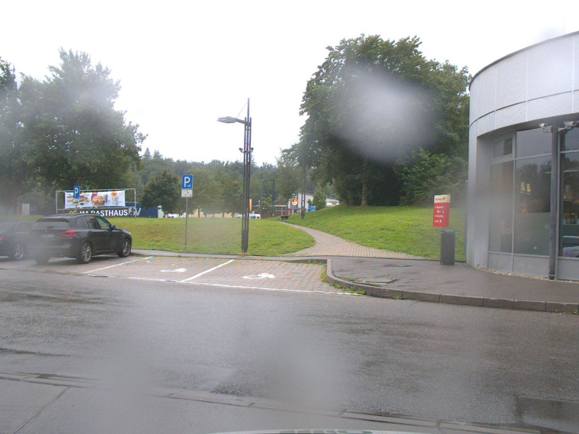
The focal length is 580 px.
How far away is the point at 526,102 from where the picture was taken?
1445 centimetres

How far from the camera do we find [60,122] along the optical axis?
5985 cm

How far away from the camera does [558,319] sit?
9060 millimetres

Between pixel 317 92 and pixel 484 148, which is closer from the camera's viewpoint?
pixel 484 148

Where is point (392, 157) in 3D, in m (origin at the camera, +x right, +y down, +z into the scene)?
(8.35, -4.60, 47.47)

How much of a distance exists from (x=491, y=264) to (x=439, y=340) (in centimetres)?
1007

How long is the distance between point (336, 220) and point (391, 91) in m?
10.4

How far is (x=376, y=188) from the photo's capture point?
49.4 m

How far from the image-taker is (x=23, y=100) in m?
53.6

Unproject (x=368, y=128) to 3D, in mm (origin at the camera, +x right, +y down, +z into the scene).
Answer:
(5639, -5970, 41343)

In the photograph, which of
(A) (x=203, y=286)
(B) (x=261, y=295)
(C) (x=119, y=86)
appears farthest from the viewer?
(C) (x=119, y=86)

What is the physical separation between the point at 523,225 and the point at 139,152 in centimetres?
4448

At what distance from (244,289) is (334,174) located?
3927cm

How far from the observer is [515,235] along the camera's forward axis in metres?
15.3

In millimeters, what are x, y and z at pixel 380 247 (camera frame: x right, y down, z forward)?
(3591, 1164, 23114)

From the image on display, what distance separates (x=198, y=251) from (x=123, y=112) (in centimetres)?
4309

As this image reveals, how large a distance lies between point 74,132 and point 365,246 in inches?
1784

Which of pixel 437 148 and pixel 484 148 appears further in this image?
pixel 437 148

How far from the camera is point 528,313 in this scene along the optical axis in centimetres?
959

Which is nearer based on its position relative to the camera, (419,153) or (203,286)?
(203,286)

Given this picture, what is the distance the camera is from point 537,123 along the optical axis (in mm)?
14721

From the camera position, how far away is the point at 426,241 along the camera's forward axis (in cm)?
2737

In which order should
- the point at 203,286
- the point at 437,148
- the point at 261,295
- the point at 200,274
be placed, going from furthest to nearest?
the point at 437,148
the point at 200,274
the point at 203,286
the point at 261,295
